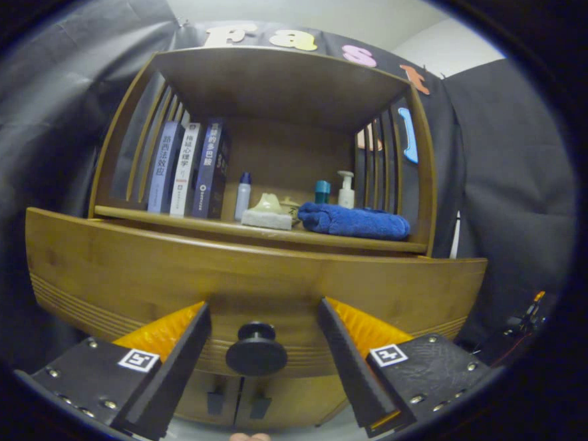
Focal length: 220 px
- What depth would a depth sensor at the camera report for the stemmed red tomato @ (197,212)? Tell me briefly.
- I don't see the stemmed red tomato anywhere in the frame.
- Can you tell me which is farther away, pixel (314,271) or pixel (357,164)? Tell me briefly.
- The more distant is pixel (357,164).
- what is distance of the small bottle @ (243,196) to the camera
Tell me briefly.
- The small bottle @ (243,196) sits about 51.3 centimeters away.
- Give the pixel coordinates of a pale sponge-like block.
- (266,219)
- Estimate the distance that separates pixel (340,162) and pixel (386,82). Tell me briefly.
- approx 34.0 centimeters
